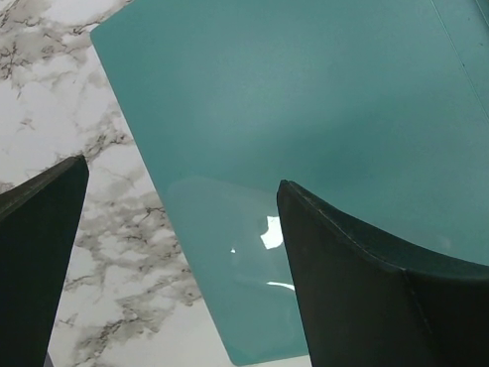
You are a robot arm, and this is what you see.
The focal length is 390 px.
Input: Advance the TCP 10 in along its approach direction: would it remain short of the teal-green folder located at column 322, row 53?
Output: no
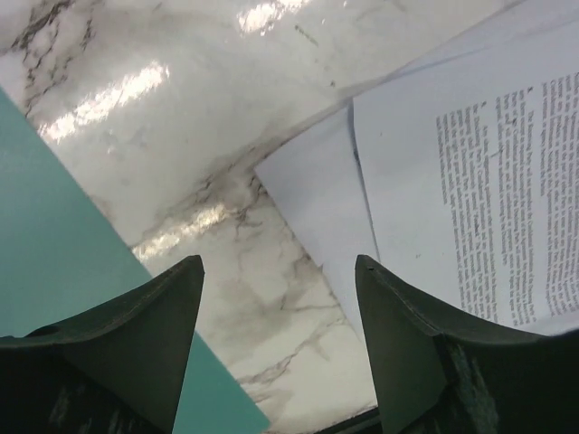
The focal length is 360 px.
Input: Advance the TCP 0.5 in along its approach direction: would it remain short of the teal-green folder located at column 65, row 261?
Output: yes
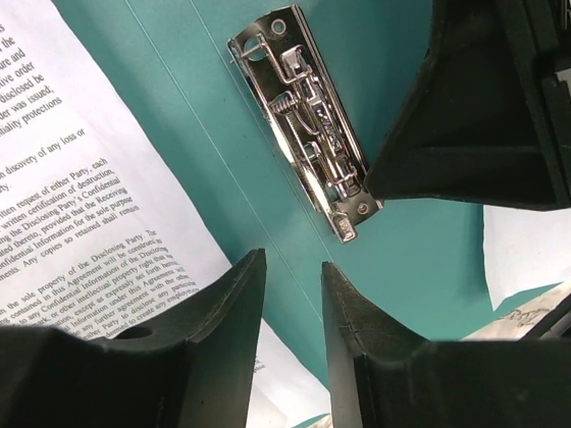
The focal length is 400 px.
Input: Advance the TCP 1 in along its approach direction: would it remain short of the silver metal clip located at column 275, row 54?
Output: yes
